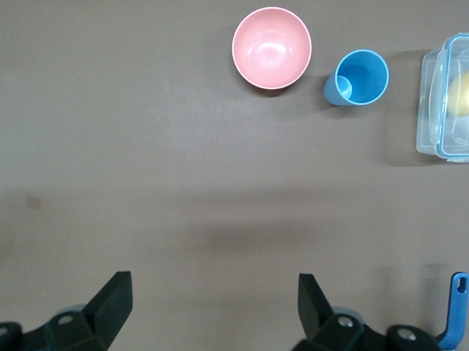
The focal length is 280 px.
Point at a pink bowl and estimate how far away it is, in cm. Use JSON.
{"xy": [271, 49], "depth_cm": 51.8}
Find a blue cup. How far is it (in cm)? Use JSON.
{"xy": [359, 80], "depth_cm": 50.4}
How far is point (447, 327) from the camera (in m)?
0.498
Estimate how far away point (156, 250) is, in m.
0.571
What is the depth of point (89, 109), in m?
0.542
